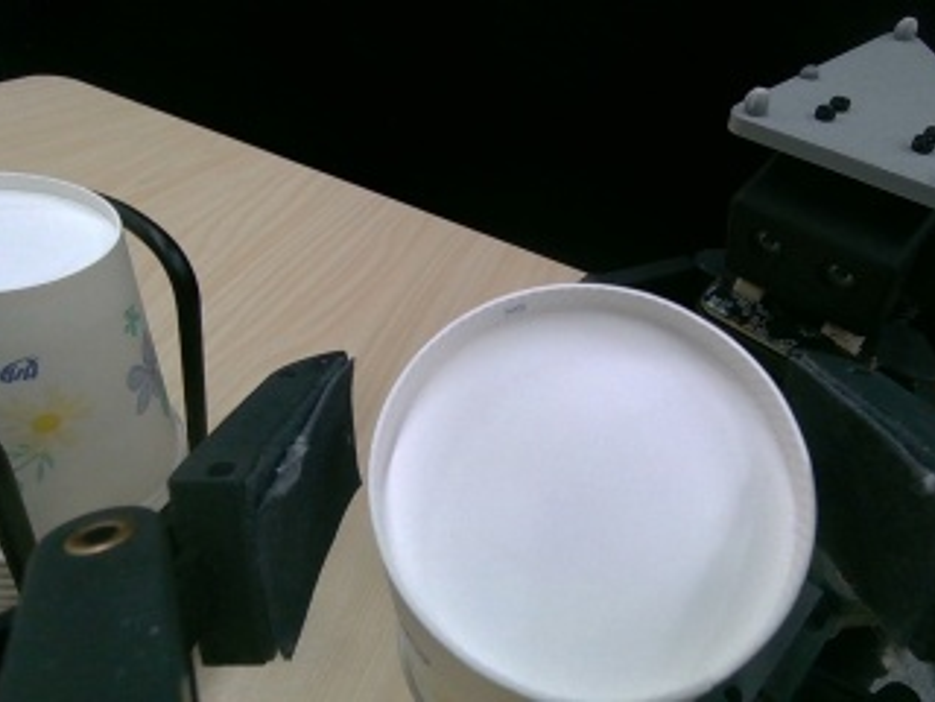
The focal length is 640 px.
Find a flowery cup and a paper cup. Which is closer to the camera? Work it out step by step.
Flowery cup: pixel (16, 326), depth: about 13.5 cm
Paper cup: pixel (594, 492), depth: about 7.8 cm
Compare the depths: 7.8 < 13.5
Answer: paper cup
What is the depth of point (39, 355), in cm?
14.1
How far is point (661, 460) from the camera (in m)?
0.080
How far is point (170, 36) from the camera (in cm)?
99.0
